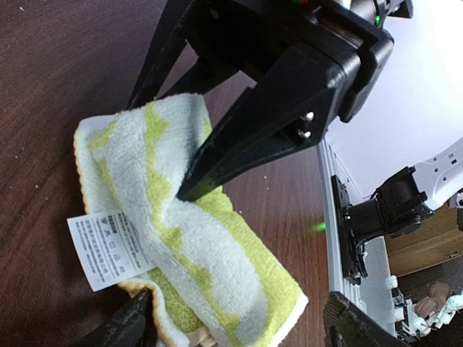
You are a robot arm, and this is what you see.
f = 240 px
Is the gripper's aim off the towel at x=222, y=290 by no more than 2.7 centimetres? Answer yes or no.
yes

